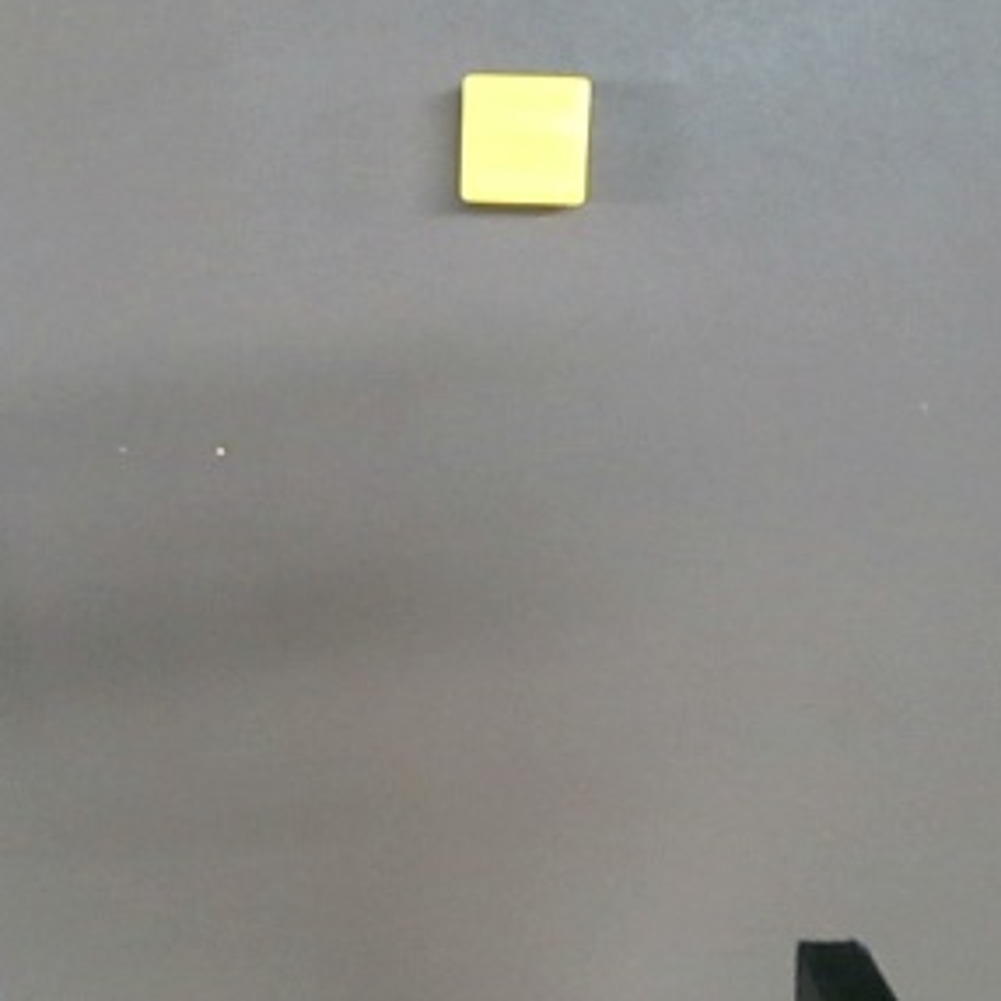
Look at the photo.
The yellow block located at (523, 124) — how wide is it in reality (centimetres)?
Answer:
4.8 cm
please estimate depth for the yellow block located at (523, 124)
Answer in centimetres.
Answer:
53.3 cm
